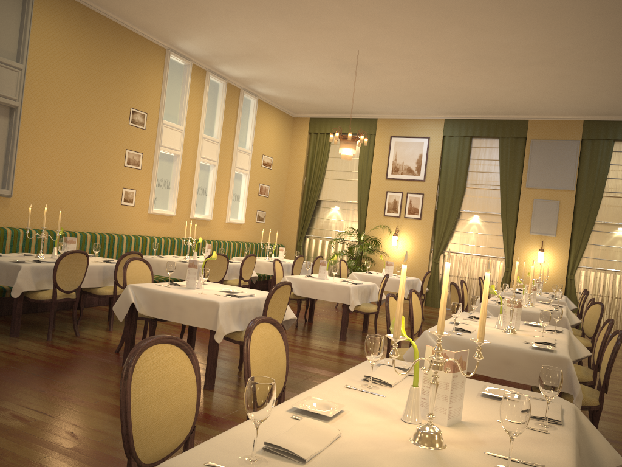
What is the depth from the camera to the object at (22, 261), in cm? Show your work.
Edges: (11, 261), (30, 261)
Real size across the line of sight ~ 19.8 cm
Size in the image = 30 - 11 = 19 px
Focal length ~ 540 px
Depth = focal length * real size / size in the image = 540 * 19.8 / 19 = 562.7 cm
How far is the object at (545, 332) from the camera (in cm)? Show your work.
Edges: (535, 332), (559, 332)
Real size across the line of sight ~ 21.6 cm
Size in the image = 559 - 535 = 24 px
Depth = focal length * real size / size in the image = 540 * 21.6 / 24 = 486.0 cm
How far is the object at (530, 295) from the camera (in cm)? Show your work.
Edges: (535, 283), (534, 305)
Real size across the line of sight ~ 30.8 cm
Size in the image = sqrt((535 - 534)**2 + (305 - 283)**2) = 22 px
Depth = focal length * real size / size in the image = 540 * 30.8 / 22 = 756.0 cm
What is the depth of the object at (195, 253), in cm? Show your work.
Edges: (200, 237), (195, 259)
Real size across the line of sight ~ 37.2 cm
Size in the image = sqrt((200 - 195)**2 + (259 - 237)**2) = 23 px
Depth = focal length * real size / size in the image = 540 * 37.2 / 23 = 873.4 cm
